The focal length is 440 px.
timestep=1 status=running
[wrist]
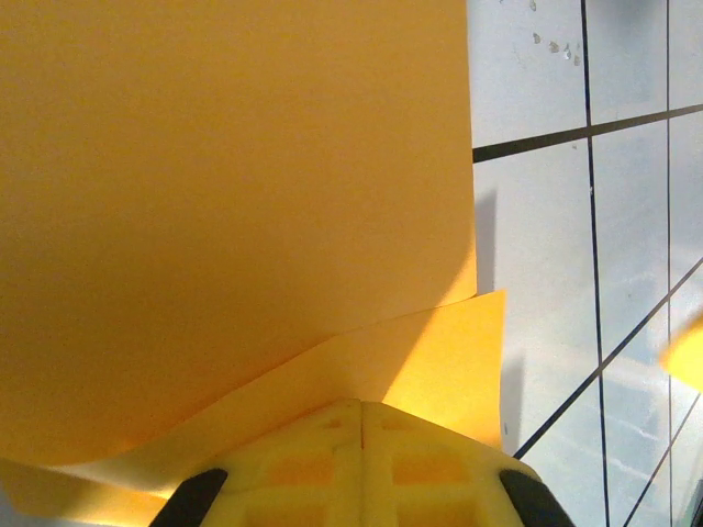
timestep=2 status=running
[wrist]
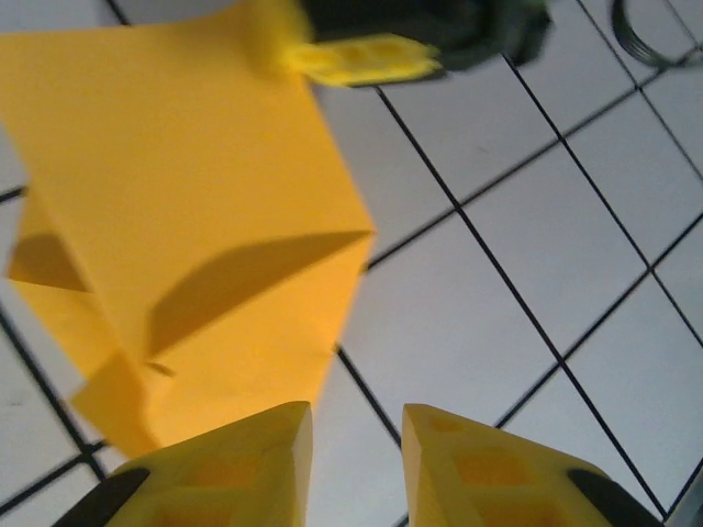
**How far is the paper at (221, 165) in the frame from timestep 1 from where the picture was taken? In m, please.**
0.071 metres

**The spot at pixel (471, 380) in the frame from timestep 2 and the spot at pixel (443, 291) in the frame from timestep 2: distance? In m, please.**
0.046 metres

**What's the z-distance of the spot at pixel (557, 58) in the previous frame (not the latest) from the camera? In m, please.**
0.145 metres

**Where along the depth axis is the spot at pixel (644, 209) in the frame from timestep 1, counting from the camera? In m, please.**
0.211 metres

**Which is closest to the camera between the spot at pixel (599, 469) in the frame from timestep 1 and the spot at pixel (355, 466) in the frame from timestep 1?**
the spot at pixel (355, 466) in the frame from timestep 1

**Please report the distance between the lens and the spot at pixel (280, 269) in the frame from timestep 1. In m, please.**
0.079 metres

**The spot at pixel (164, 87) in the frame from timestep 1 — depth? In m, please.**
0.064 metres

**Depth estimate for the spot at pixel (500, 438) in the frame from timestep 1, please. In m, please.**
0.129 metres

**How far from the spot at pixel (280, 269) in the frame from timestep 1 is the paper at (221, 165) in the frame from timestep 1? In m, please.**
0.021 metres

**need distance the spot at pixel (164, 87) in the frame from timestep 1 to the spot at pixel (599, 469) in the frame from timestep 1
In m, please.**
0.227 metres

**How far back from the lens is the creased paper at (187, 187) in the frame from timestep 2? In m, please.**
0.147 metres

